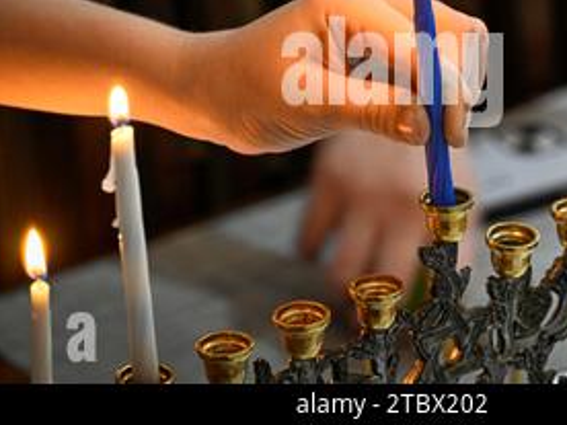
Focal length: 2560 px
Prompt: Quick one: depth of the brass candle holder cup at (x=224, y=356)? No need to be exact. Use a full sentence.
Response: From the viewpoint of this photo, the brass candle holder cup at (x=224, y=356) is 36in away.

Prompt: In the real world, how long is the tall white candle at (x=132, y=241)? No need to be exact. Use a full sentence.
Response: The longest visible dimension of the tall white candle at (x=132, y=241) is 4in.

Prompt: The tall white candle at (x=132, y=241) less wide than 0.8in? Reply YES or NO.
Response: YES

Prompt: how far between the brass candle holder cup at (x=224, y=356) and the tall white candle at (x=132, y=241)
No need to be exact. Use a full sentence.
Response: The real-world distance between the brass candle holder cup at (x=224, y=356) and the tall white candle at (x=132, y=241) is approximately 2in.

